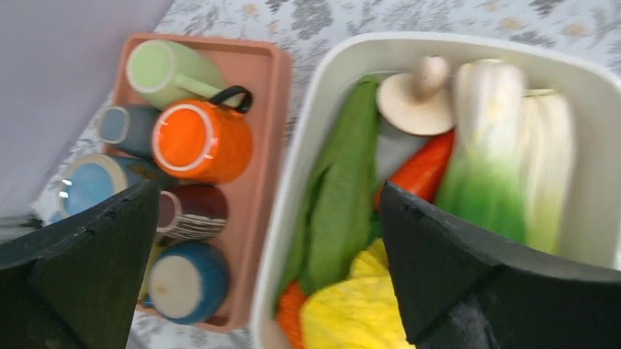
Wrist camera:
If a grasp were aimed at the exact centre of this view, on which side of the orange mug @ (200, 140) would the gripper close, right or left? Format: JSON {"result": "right"}
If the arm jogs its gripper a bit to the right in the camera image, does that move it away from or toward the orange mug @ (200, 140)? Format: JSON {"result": "away from"}
